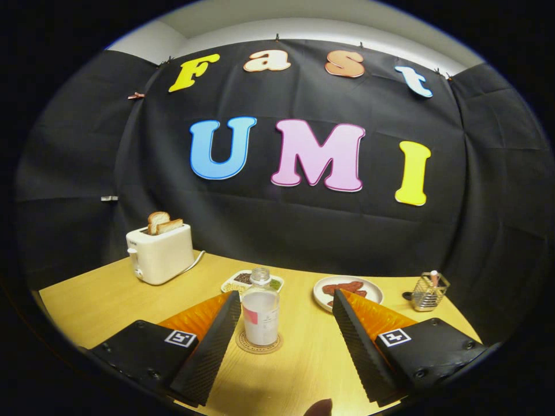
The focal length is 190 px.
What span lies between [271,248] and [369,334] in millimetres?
682

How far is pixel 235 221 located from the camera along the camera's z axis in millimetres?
758

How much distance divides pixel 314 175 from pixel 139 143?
1.05 m

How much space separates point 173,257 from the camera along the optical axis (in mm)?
489

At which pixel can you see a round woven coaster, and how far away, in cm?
[259,351], 23.0 cm

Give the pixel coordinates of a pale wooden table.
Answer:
[106, 300]

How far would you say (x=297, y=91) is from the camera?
654mm

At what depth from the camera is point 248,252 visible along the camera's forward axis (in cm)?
76.1

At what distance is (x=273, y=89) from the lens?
0.67m

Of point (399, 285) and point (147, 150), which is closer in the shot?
point (399, 285)

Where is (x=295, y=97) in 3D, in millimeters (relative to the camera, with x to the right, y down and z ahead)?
(63, -526, 659)

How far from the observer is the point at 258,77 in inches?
26.75

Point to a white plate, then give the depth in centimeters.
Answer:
(372, 287), 45.1 centimeters

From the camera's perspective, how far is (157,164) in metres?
0.83

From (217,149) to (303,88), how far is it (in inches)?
18.81

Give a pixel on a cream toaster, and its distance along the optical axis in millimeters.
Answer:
[161,254], 440 millimeters

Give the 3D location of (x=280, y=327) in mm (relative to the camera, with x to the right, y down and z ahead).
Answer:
(1, 265, 299)

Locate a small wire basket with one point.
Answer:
(429, 292)

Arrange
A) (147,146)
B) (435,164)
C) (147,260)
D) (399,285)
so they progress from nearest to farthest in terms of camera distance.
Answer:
(147,260) < (399,285) < (435,164) < (147,146)

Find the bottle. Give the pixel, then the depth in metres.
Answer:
(261, 312), 0.220 metres

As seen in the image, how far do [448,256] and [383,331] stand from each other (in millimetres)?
907

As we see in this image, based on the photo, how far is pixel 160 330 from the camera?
62 mm

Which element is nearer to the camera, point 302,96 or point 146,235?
point 146,235
